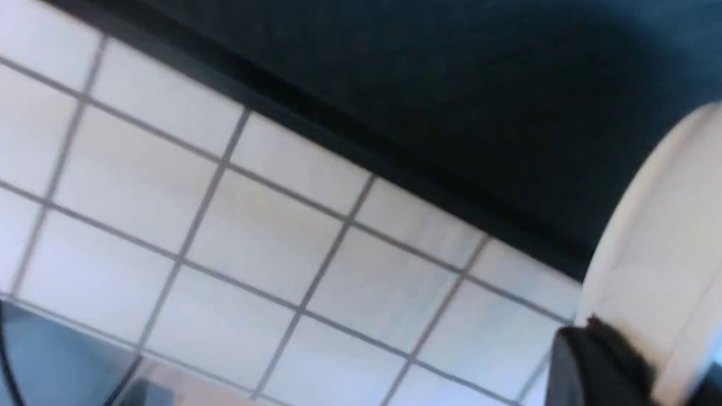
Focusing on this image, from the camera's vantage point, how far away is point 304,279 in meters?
0.248

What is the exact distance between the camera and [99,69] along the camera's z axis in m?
0.215

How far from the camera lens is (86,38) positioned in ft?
0.692

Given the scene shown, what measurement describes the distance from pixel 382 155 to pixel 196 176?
6.5 cm

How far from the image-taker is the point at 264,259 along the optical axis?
24.4cm

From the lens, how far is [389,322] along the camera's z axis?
25.5 centimetres

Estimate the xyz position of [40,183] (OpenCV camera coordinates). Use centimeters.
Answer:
(-11.1, -0.7, 23.1)

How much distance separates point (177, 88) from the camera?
8.58 inches

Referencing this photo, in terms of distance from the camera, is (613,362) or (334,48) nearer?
(613,362)

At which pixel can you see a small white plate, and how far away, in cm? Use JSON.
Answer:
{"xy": [690, 236], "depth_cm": 9.7}

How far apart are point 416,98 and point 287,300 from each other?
92 millimetres

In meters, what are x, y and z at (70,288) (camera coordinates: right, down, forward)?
(-0.108, 0.032, 0.248)

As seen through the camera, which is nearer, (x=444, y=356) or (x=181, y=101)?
(x=181, y=101)

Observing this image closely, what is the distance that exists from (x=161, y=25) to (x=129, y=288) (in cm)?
9.9

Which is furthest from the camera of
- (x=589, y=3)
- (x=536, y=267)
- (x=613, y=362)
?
(x=536, y=267)

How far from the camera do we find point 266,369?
10.37 inches

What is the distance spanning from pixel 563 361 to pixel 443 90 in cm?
12.8

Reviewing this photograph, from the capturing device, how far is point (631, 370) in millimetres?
93
